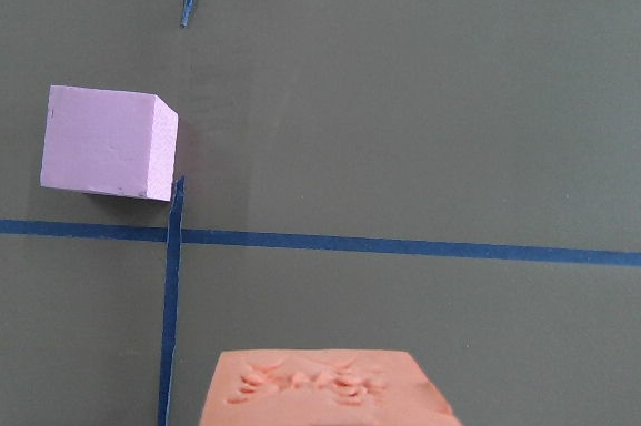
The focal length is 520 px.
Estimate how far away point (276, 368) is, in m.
0.144
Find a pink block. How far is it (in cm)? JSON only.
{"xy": [111, 140], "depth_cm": 29.5}
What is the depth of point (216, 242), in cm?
35.1
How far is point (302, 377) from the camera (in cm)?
13.9
